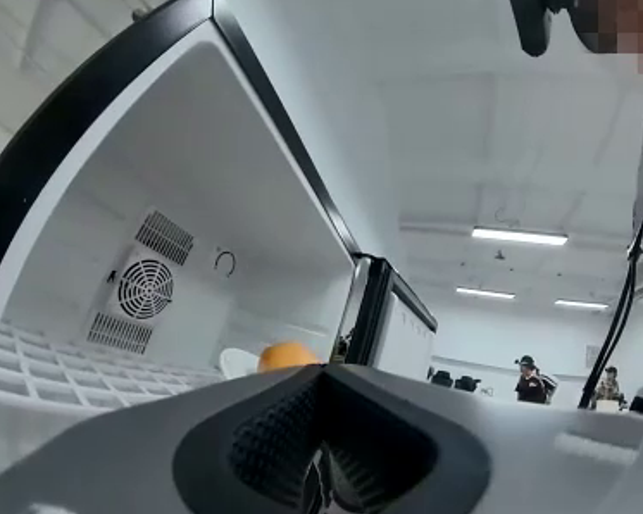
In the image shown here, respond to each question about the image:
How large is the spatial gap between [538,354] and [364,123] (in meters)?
6.62

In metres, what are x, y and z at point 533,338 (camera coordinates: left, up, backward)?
(-5.185, -2.089, -5.233)

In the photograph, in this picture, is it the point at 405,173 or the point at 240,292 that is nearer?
the point at 240,292

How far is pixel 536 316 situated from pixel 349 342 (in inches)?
292.99

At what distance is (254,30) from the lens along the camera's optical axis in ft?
3.47

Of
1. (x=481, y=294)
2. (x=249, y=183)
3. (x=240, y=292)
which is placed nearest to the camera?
(x=249, y=183)

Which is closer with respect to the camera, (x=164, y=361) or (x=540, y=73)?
(x=164, y=361)

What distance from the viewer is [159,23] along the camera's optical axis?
8.9 centimetres

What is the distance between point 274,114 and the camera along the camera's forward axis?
0.18 metres

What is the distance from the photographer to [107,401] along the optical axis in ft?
0.46

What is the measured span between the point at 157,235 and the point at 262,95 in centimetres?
24.5

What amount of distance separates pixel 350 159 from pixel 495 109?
5.652ft

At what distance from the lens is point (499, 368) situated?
17.491ft

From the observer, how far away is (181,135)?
0.660 feet

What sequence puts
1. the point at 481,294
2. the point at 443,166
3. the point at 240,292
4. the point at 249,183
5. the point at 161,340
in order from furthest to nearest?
1. the point at 481,294
2. the point at 443,166
3. the point at 240,292
4. the point at 161,340
5. the point at 249,183

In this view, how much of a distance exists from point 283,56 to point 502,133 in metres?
2.60

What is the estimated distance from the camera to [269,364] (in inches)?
11.28

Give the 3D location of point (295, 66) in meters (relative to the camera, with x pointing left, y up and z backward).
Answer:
(0.171, 1.229, -1.433)

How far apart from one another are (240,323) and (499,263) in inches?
219.27

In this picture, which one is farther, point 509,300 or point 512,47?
point 509,300

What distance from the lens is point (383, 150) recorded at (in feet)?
10.42

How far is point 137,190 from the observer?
27.6 cm

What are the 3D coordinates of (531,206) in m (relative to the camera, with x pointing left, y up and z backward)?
(-3.093, 0.712, -3.155)
